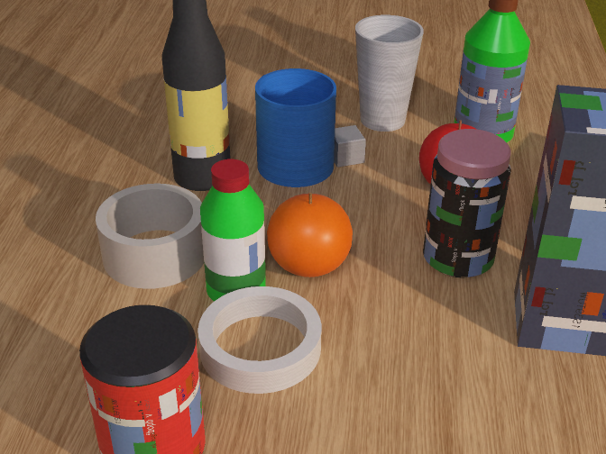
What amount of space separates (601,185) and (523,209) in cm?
26.3

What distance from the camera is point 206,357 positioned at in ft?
2.227

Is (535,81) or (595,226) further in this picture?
(535,81)

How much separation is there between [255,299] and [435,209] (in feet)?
0.575

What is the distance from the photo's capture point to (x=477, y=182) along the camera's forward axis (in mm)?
717

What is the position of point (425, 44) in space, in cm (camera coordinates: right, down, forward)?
(16.7, -25.0, 117.5)

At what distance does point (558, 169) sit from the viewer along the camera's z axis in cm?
60.6

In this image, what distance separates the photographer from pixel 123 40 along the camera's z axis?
117.1cm

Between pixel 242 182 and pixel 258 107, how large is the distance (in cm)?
19.7

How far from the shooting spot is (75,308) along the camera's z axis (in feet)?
2.457

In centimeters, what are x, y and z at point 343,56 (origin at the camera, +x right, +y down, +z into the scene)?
(5.3, -22.7, 114.3)

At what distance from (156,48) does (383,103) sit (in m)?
0.357

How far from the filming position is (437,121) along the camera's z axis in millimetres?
1010

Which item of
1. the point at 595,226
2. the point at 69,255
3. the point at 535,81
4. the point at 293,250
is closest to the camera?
the point at 595,226

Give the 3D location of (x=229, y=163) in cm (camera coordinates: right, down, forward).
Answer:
(-5.9, -5.2, 70.3)

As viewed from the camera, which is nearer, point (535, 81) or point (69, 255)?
point (69, 255)

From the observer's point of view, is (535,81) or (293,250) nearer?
(293,250)

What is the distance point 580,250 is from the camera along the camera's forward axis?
25.38 inches

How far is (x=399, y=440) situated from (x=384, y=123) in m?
0.443

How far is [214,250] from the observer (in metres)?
0.719

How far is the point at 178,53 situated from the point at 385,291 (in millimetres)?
292

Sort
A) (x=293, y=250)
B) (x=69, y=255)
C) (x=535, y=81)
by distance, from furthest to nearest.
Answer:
(x=535, y=81) > (x=69, y=255) > (x=293, y=250)

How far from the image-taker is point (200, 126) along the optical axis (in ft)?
2.773
